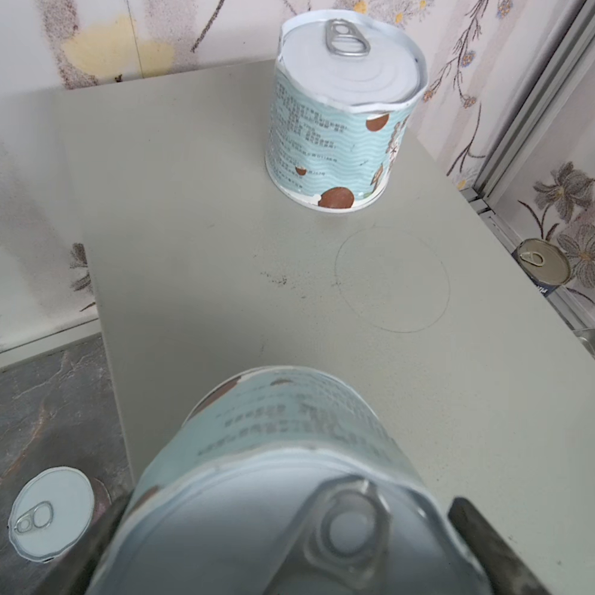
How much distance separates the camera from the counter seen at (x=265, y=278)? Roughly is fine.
Roughly 19 centimeters from the viewpoint.
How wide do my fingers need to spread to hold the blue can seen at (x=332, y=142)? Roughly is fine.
roughly 6 centimeters
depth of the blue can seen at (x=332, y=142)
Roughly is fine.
Roughly 19 centimeters from the viewpoint.
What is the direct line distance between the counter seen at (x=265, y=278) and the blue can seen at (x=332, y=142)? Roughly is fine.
They're about 7 centimeters apart.
